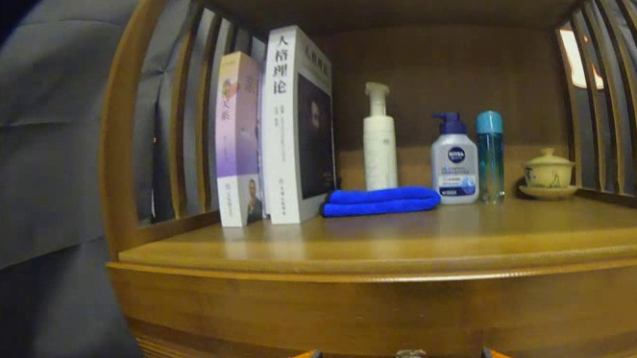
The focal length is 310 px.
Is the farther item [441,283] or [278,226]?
[278,226]

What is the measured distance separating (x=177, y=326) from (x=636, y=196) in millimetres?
496

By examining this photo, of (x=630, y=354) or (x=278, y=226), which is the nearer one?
(x=630, y=354)

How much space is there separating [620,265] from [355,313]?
0.541ft

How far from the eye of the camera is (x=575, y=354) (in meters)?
0.115

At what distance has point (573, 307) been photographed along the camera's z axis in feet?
0.393

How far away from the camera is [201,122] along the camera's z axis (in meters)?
0.391

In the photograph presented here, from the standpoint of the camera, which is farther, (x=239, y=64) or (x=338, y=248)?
(x=239, y=64)

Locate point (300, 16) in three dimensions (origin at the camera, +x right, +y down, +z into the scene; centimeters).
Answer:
(-5.4, -31.8, 47.3)

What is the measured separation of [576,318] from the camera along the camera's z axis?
4.65 inches

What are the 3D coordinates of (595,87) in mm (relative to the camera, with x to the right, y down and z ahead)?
(371, -180, 306)

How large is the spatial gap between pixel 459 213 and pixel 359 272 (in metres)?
0.185

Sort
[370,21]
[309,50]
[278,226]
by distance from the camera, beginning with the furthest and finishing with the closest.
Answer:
[370,21] → [309,50] → [278,226]

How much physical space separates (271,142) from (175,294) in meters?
0.204

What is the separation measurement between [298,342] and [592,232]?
228 mm

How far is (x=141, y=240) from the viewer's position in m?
0.283

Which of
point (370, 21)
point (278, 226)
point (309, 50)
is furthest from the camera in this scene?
point (370, 21)

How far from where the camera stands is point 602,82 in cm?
27.9

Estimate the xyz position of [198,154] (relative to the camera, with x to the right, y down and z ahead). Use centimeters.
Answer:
(-15.6, -4.2, 38.6)

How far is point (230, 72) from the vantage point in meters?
0.359

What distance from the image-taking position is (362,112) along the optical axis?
0.516 meters

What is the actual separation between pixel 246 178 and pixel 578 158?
494mm

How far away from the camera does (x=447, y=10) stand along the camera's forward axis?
0.430 metres
